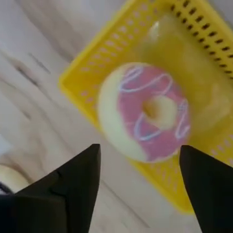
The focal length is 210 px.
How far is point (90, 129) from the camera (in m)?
0.23
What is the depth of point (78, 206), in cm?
6.9
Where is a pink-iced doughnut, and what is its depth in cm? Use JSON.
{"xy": [145, 119], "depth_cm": 15.1}
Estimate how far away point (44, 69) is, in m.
0.22
